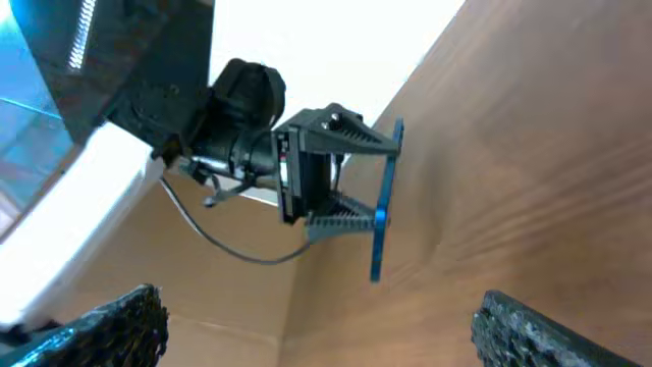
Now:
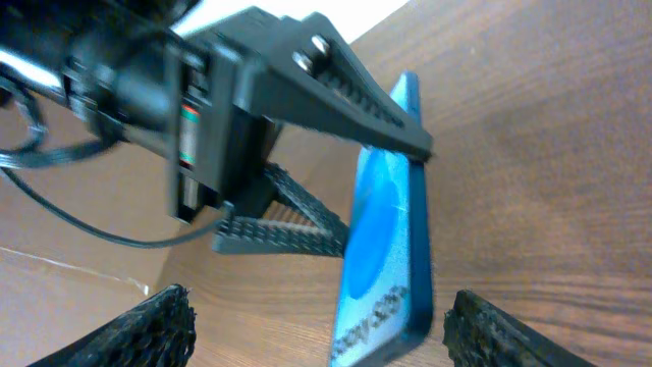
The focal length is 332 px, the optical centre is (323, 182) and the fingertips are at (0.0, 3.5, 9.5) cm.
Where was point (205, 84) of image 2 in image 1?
[286, 145]
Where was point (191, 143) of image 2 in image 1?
[285, 175]
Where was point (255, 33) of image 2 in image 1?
[303, 119]
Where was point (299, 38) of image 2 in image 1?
[323, 116]
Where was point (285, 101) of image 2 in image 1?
[320, 142]
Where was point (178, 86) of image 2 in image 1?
[277, 149]
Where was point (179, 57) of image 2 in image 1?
[276, 137]
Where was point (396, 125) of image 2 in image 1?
[378, 142]
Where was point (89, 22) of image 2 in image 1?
[236, 134]
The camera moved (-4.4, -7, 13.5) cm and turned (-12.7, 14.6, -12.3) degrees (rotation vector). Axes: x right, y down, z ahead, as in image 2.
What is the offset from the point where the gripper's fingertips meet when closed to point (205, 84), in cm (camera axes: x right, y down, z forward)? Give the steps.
In image 1: (286, 145)
Lens distortion: small, but the parallax is too slight for a reliable depth
Depth: about 11.7 cm
Right of the camera = (x - centre x) * depth / focal length = (205 - 323) * 11.7 / 332 = -4.2 cm
Down from the camera = (y - centre y) * depth / focal length = (84 - 182) * 11.7 / 332 = -3.5 cm
Offset = (right, down, depth) - fingertips = (-4.2, -3.5, 11.7) - (0.0, 3.5, 9.5) = (-4.2, -7.0, 2.2) cm
Would closing now pinch that exact spot? no
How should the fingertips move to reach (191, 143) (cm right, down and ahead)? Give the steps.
In image 1: (285, 175)
Lens distortion: small
With the camera's turn undone = (285, 175) rotated by (12.7, -14.6, 12.3) degrees = (203, 78)
Shift in y = 78 - 143 = -65 px
Pixels from centre = 78 - 182 = -104 px
Depth = (focal length * move down - pixels from centre * move ahead) / shift = (332 * (-7) - (-104) * 13.5) / (-65) = (-2324 - (-1404)) / (-65) = -920 / (-65) = 14.2 cm
Right of the camera = (x - centre x) * depth / focal length = (191 - 323) * 14.2 / 332 = -5.6 cm
Down from the camera = (y - centre y) * depth / focal length = (143 - 182) * 14.2 / 332 = -1.7 cm
Offset = (right, down, depth) - fingertips = (-5.6, -1.7, 14.2) - (0.0, 3.5, 9.5) = (-5.6, -5.2, 4.7) cm
Would closing now pinch that exact spot? no
